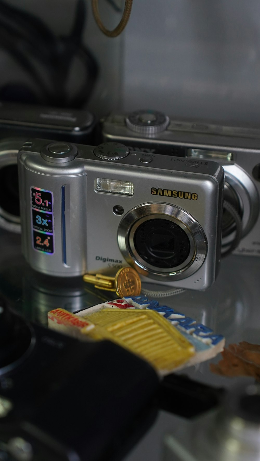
What gripper opening do I need for the silver lens ring seen at x=173, y=217? Tell me briefly.
=> I'd estimate 39 millimeters.
What's the biggest dimension of the mode dial seen at x=147, y=121? Tell me briefly.
=> It's 20 millimeters long.
Whats the length of the yellow building relief on magnet seen at x=131, y=334
Tell me briefly.
=> Looks like 58 millimeters.
Estimate the physical length of the silver digital camera seen at x=120, y=212 from the picture. Tell me briefly.
=> around 88 millimeters
